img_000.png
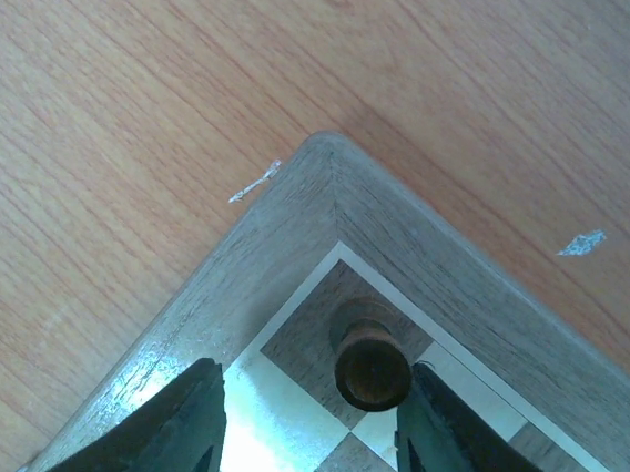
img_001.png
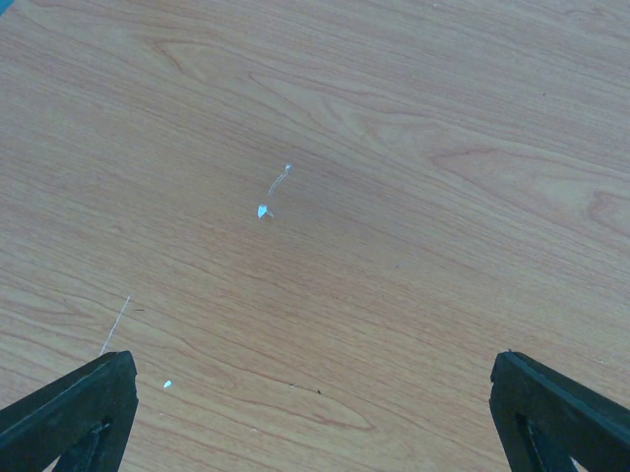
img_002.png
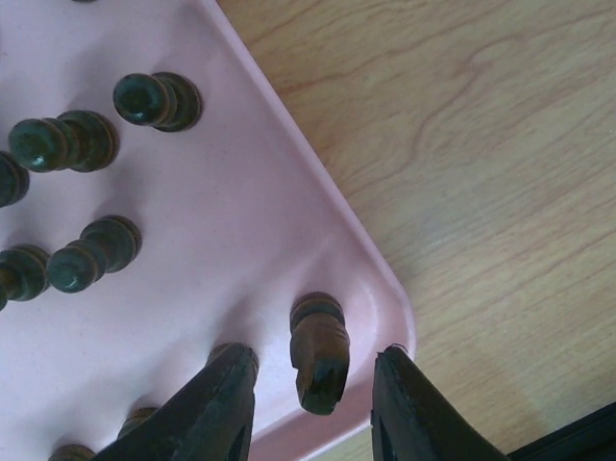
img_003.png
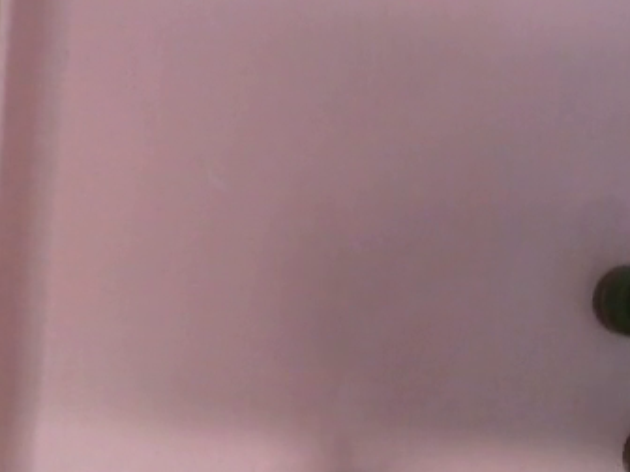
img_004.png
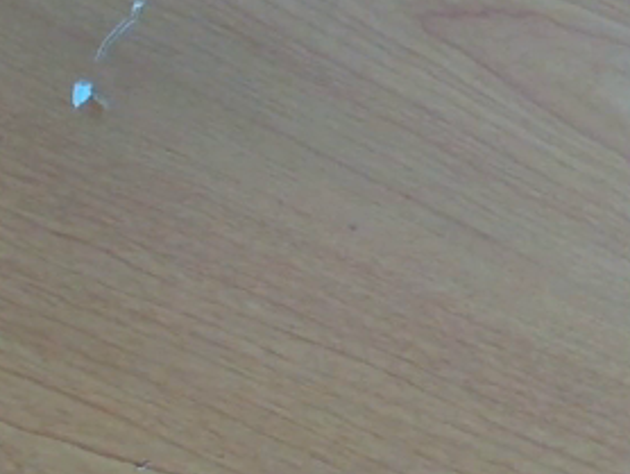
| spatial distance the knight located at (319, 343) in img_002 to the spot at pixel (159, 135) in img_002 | 2.8 inches. |
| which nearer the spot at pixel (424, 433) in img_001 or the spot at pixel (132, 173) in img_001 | The spot at pixel (424, 433) in img_001. |
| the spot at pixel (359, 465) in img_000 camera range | 4.2 inches. |
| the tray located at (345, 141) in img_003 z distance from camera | 6.2 inches. |
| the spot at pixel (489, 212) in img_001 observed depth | 9.7 inches. |
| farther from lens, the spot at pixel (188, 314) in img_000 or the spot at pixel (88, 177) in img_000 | The spot at pixel (88, 177) in img_000. |
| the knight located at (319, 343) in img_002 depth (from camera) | 3.9 inches. |
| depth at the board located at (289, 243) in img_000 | 4.2 inches. |
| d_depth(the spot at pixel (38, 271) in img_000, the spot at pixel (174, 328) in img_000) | 1.1 inches. |
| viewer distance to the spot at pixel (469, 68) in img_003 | 6.3 inches. |
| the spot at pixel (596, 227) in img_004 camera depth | 11.7 inches. |
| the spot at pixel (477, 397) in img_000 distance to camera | 4.1 inches. |
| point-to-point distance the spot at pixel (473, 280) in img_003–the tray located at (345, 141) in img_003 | 1.6 inches. |
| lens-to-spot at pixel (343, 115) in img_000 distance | 5.1 inches. |
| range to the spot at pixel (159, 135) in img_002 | 4.4 inches. |
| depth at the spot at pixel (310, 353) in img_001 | 8.3 inches. |
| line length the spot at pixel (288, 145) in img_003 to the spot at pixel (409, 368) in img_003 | 2.1 inches. |
